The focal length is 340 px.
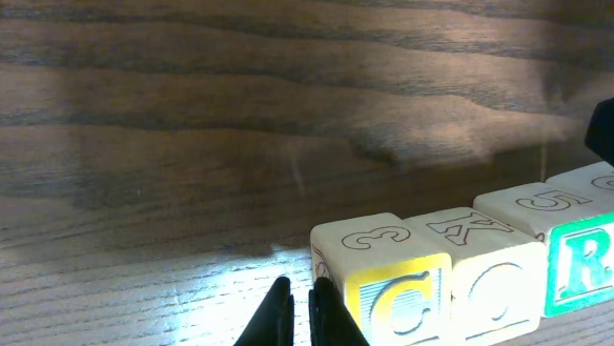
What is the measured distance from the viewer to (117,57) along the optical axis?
0.277ft

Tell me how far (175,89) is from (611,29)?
0.147 meters

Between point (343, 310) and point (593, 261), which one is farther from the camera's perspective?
point (593, 261)

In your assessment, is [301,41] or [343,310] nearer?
[343,310]

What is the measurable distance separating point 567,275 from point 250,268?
9.3 centimetres

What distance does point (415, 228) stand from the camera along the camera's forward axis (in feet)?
0.352

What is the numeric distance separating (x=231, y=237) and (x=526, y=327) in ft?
0.296

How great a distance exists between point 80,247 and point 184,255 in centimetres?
2.8

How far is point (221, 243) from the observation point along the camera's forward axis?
10.2cm

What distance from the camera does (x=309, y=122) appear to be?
0.101m

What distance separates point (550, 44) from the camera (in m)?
0.116

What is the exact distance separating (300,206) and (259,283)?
28 mm

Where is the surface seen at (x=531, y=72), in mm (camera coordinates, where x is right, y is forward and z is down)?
(76, 117, -34)

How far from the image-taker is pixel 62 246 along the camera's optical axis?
0.298ft

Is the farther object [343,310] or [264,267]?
[264,267]

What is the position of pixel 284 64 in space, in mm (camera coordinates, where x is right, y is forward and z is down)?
(-6, 95, -30)

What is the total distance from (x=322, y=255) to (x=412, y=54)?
0.066m

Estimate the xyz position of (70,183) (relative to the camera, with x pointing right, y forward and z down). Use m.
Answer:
(-0.062, 0.088, 0.003)

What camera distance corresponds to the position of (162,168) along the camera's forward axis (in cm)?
9.3

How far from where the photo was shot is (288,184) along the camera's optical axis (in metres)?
0.104

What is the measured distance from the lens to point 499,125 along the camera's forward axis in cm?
11.8
